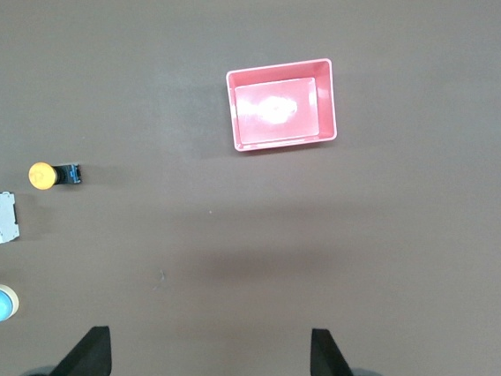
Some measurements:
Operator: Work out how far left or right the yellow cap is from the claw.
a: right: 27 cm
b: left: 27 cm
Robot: b
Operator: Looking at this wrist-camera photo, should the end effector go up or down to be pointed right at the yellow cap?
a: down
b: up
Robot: b
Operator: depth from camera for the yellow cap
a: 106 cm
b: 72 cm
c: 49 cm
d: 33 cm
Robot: c
